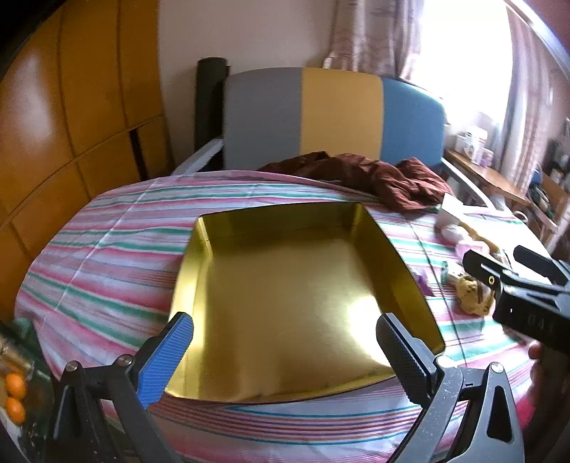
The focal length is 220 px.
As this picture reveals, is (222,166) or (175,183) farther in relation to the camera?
(222,166)

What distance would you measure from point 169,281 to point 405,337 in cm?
32.3

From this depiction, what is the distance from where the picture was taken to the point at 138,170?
977 mm

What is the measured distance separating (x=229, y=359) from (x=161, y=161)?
4.452ft

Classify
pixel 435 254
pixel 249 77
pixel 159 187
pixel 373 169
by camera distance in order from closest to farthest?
pixel 435 254 < pixel 373 169 < pixel 159 187 < pixel 249 77

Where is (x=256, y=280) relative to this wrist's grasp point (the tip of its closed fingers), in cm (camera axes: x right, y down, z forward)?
(-3.8, 0.9, 17.5)

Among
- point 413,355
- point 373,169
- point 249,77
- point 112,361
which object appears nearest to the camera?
point 413,355

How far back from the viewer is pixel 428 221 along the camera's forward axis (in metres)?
0.427

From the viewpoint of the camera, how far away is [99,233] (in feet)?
1.319

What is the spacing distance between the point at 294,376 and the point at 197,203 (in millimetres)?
415

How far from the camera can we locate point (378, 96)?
77.0cm

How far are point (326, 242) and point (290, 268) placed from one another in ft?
0.277

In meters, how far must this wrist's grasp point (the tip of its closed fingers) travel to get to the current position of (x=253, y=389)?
0.133

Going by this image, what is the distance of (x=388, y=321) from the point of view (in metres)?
0.091

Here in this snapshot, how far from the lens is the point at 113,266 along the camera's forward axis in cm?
32.3

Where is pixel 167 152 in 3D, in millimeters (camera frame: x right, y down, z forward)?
(-776, -647, 1210)

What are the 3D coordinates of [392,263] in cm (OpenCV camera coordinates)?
(14.9, 1.9, 27.6)

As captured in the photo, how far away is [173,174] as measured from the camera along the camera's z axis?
65.6cm

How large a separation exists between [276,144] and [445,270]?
891mm

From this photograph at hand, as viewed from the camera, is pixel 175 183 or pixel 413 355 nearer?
pixel 413 355

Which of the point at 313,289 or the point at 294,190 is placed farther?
the point at 294,190

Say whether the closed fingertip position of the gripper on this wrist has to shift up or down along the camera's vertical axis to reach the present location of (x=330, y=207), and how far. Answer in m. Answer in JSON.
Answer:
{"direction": "up", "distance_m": 0.105}

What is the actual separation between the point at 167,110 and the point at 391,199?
144.8 centimetres

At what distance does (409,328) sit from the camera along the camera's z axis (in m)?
0.230

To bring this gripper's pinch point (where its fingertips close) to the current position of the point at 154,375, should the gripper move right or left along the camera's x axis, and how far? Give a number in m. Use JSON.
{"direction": "left", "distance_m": 0.050}

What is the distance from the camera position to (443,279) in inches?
11.72

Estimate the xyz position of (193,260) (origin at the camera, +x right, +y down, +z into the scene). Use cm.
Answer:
(-13.1, 1.6, 29.8)
